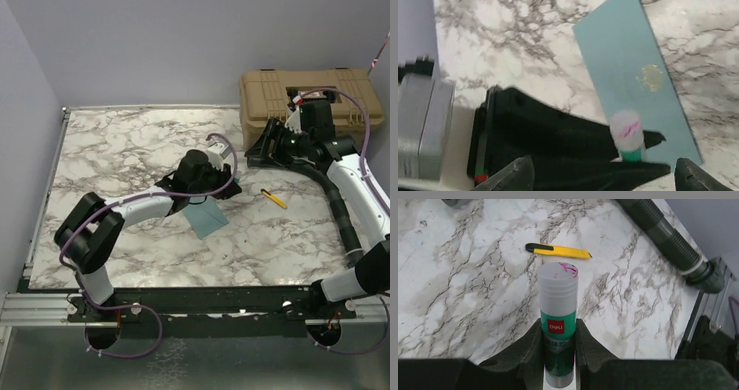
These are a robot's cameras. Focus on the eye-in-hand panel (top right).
Operator: What's the horizontal offset of the envelope at [637, 74] from the tool tip in this view?
A) left: 3.2 centimeters
B) right: 3.2 centimeters
Robot: B
Operator: How far forward along the tool axis does the envelope at [637, 74] sit relative to the gripper's fingertips?
A) 60.4 centimeters
B) 22.7 centimeters
C) 13.9 centimeters
D) 37.0 centimeters
Robot: B
